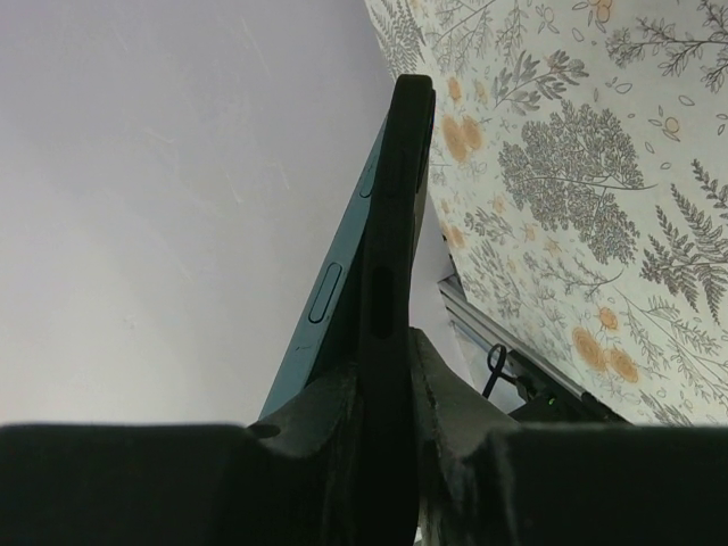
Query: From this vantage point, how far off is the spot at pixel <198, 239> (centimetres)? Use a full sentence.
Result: From the lens, the spot at pixel <198, 239> is about 63.9 cm away.
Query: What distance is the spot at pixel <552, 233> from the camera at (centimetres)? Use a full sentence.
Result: Relative to the camera, the spot at pixel <552, 233> sits at a depth of 35.9 cm.
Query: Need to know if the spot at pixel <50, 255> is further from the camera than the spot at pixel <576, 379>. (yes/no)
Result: Yes
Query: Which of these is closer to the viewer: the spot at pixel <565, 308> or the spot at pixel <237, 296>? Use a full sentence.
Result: Of the two, the spot at pixel <565, 308> and the spot at pixel <237, 296>, the one nearest the camera is the spot at pixel <565, 308>.
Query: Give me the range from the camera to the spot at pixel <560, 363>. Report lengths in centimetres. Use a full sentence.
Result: The spot at pixel <560, 363> lies at roughly 44.8 cm from the camera.
